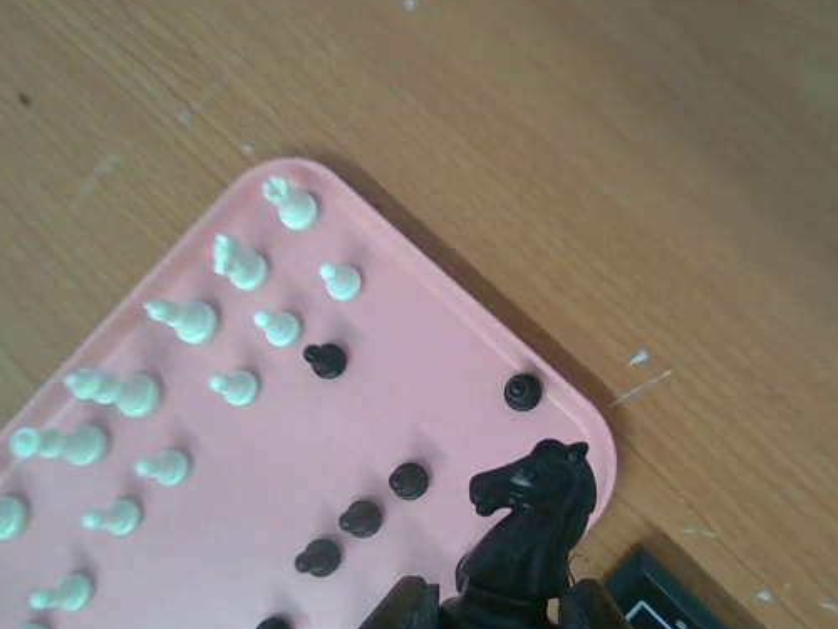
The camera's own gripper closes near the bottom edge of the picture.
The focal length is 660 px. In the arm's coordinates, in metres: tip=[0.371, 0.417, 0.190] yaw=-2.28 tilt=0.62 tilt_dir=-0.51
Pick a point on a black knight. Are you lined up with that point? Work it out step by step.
Black knight: at (530, 517)
Where the gripper would land if it went straight down: (504, 614)
Error right in the image ≈ 0.005 m
Error up in the image ≈ 0.015 m
Image right, in the arm's axes = (cos(yaw), sin(yaw)) = (cos(-2.28), sin(-2.28)) = (-0.651, -0.759)
Image up, in the arm's axes = (-sin(yaw), cos(yaw)) = (0.759, -0.651)
Move = error right × image right + error up × image up = 0.005 × (-0.651, -0.759) + 0.015 × (0.759, -0.651) = (0.008, -0.014) m
Goal = tip + move = (0.371, 0.417) + (0.008, -0.014) = (0.379, 0.403) m
Length of the move = √(0.008² + (-0.014)²) = 0.016 m
Lined up (within 0.02 m)? 0.016 < 0.02, so yes
